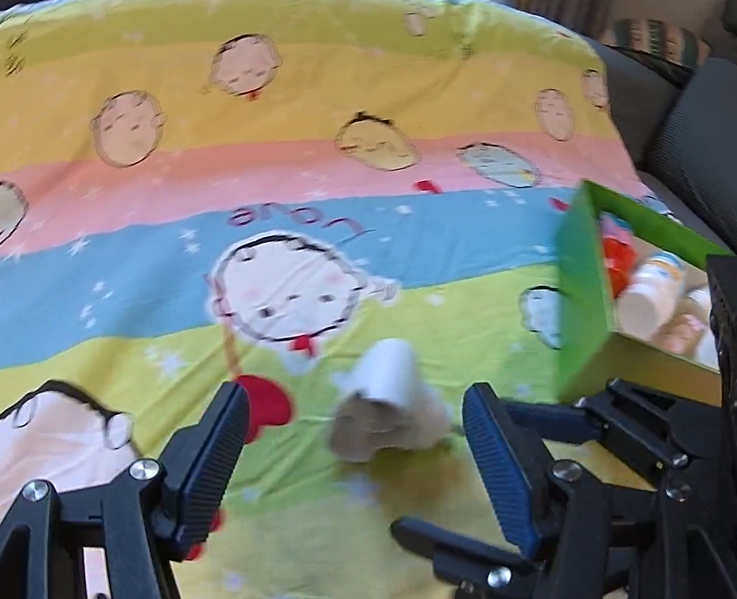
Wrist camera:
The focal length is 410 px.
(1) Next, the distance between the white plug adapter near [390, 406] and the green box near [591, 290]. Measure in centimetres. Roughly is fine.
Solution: approximately 16 cm
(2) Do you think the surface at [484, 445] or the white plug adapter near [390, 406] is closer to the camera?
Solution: the surface at [484, 445]
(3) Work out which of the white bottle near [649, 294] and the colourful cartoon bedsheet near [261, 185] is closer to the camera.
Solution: the white bottle
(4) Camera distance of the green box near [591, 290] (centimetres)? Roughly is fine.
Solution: approximately 24 cm
